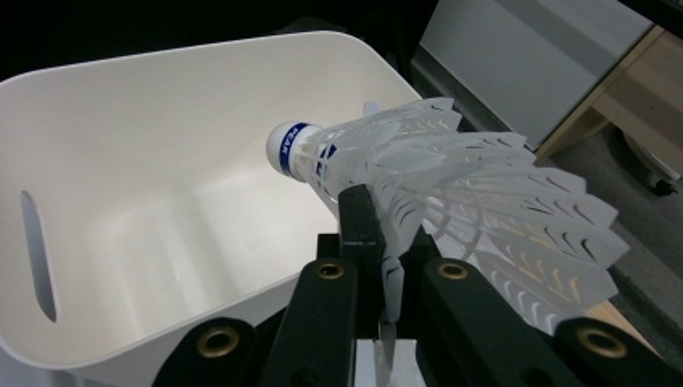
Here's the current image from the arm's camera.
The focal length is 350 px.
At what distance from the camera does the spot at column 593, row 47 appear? 43.5 in
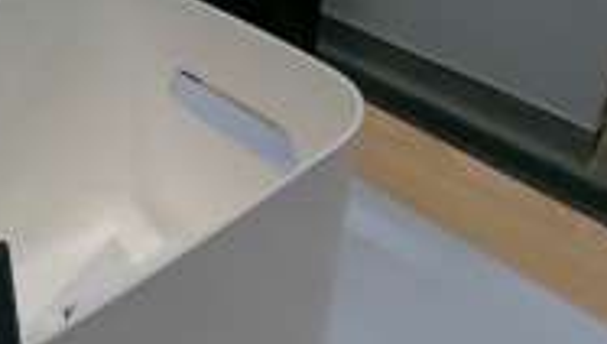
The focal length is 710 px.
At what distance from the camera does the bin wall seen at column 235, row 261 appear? 8.4 in
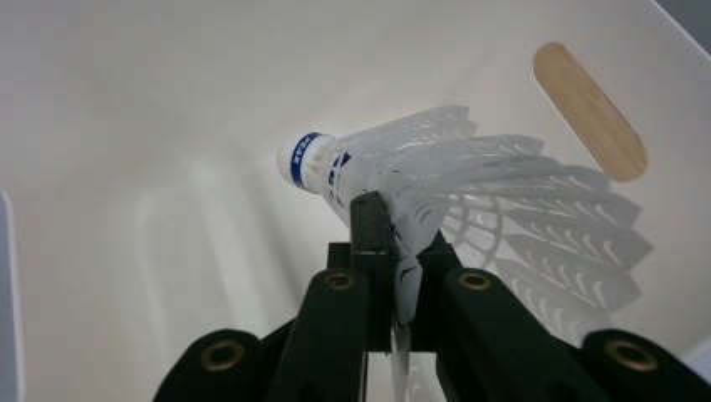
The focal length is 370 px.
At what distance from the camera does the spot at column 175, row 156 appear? 8.5 in
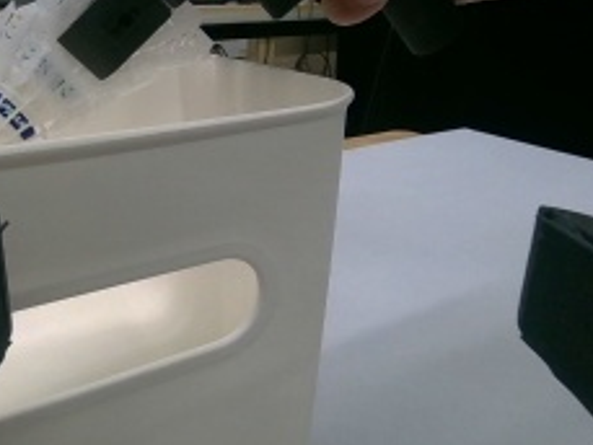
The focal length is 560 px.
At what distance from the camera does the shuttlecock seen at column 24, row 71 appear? 7.9 in
